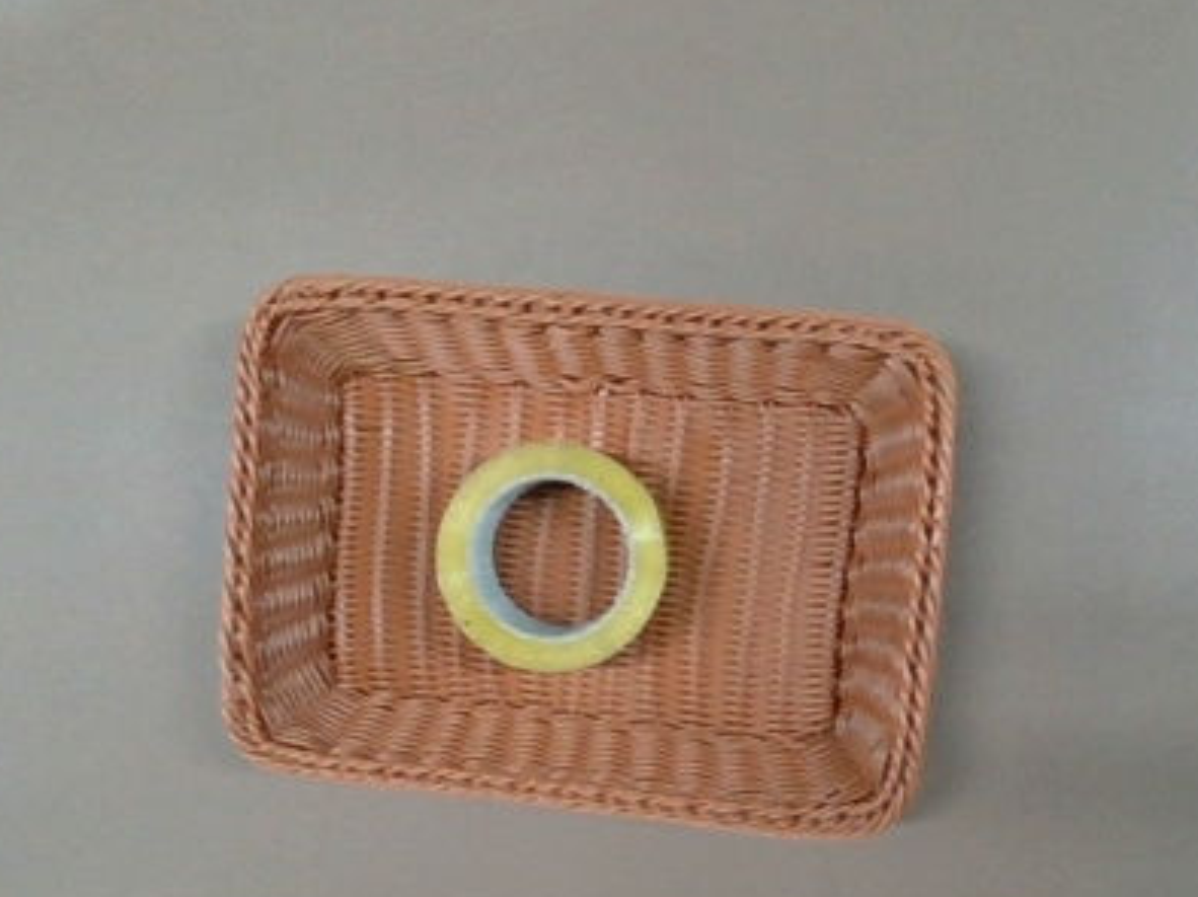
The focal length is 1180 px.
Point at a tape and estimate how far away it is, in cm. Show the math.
Pixel: (463, 561)
Edges: (436, 556), (667, 556)
Size in the image = 667 - 436 = 231 px
Actual size ≈ 11.7 cm
Distance from the camera = focal length × actual size / size in the image = 1180 × 11.7 / 231 = 59.8 cm
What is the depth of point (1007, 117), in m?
0.588
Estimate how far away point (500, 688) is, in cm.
63.6
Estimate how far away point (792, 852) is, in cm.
62.8
